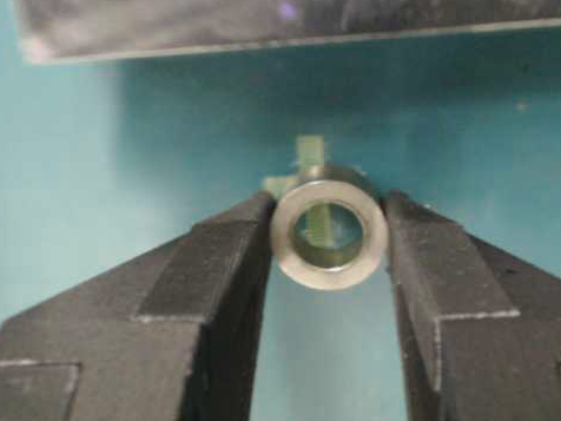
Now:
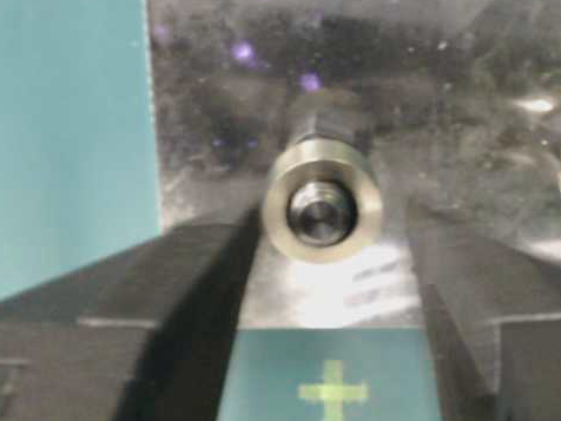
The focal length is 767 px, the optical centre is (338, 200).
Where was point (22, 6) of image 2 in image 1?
out of view
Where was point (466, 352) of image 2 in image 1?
on the gripper
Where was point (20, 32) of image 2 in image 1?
out of view
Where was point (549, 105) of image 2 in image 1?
out of view
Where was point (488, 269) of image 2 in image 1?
on the gripper
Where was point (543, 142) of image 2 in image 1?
out of view
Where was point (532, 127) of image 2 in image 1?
out of view
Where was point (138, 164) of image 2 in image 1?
out of view
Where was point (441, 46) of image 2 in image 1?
out of view
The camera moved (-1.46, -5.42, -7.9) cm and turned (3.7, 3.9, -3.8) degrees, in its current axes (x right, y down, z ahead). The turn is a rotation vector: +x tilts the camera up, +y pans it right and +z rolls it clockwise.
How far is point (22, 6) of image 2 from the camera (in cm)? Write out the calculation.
Match in image 1: out of view, so can't triangulate
Depth by eye: about 20.9 cm
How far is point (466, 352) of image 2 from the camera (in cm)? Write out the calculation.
Match in image 1: it moves with the camera, so can't triangulate
Depth by eye: about 12.0 cm
